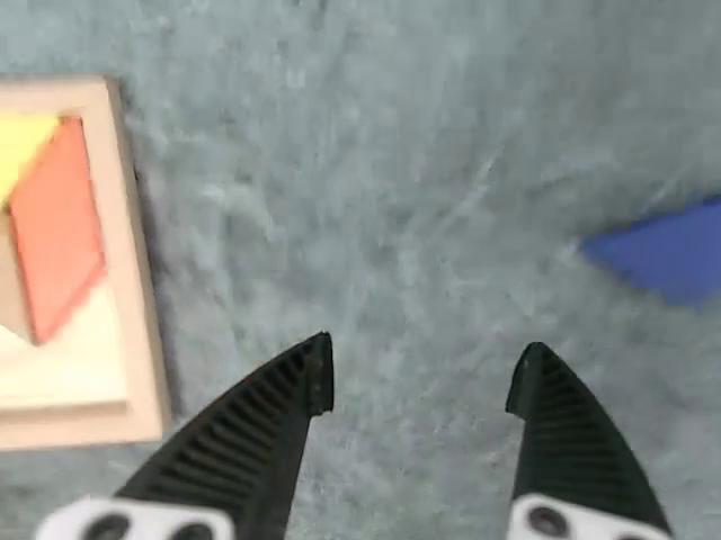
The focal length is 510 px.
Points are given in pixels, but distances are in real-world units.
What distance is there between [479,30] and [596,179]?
0.061m

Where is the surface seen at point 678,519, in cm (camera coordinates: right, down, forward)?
(11.5, 9.4, 19.1)

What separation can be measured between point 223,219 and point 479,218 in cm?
8.6

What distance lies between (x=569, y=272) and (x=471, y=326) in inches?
1.50

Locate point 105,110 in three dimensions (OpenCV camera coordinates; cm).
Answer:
(-8.2, -4.9, 15.7)

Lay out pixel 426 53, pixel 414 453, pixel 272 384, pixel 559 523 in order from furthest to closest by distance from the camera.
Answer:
pixel 414 453
pixel 426 53
pixel 272 384
pixel 559 523

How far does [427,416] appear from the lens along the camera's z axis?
18.3 centimetres

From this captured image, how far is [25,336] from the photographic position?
17.6cm

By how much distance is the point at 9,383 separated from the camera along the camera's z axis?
7.04 inches

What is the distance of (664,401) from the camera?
18.3 cm

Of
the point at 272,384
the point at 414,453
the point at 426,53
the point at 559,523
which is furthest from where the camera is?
the point at 414,453

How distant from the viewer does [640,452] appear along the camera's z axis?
0.610 ft

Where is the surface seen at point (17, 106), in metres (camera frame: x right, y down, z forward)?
(-0.109, -0.050, 0.155)

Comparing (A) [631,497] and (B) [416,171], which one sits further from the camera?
(B) [416,171]

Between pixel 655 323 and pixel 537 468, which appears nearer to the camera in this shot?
pixel 537 468

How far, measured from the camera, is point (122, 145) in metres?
0.162

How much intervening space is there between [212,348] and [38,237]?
2.57 inches

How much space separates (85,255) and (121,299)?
0.059 feet

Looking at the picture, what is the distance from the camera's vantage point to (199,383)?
0.182 m

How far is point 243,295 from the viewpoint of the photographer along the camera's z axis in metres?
0.176

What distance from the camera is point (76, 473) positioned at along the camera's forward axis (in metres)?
0.188

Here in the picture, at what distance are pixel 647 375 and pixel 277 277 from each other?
135 millimetres

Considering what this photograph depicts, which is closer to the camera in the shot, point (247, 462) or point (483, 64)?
point (247, 462)
